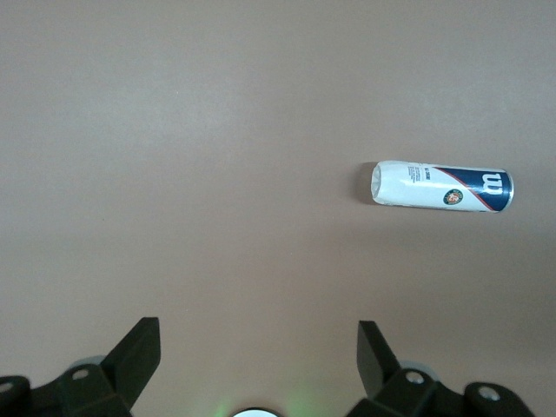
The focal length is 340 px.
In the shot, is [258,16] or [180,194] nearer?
[258,16]

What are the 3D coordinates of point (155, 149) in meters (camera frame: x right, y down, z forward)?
(-0.224, -0.112, 0.603)

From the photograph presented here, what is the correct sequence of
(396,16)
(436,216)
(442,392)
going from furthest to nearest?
1. (436,216)
2. (396,16)
3. (442,392)

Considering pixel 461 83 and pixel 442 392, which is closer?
pixel 442 392

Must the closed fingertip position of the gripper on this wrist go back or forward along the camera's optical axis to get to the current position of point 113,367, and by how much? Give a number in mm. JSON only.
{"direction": "back", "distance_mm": 50}

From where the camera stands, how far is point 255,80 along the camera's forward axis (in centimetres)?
57.7

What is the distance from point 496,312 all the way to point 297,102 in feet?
1.841

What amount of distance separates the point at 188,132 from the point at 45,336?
1.689ft

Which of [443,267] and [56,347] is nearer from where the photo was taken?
[443,267]

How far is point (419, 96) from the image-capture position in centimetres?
57.9

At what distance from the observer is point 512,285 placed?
2.124 feet

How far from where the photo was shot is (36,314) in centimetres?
67.3

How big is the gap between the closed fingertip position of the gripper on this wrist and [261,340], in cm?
55.2

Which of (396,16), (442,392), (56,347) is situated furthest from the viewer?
(56,347)

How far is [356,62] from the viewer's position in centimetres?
56.9

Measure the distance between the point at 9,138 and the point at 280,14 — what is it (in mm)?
527

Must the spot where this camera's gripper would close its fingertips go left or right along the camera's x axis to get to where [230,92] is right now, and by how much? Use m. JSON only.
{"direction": "left", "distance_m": 0.076}

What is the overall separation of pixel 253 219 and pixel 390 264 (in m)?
0.275

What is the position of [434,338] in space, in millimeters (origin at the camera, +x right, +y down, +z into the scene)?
(310, 254, 672)

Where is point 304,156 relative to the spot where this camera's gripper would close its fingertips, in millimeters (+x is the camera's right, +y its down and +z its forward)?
(53, -161, 439)

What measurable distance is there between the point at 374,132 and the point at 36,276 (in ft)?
2.308

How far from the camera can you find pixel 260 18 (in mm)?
557

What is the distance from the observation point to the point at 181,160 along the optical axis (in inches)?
23.88

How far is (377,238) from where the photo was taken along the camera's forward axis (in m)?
0.632

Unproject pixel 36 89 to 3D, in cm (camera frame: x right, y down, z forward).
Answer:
(-42.7, -21.4, 58.5)

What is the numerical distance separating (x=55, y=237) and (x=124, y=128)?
0.836 feet

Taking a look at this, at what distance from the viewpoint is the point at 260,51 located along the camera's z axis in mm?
568
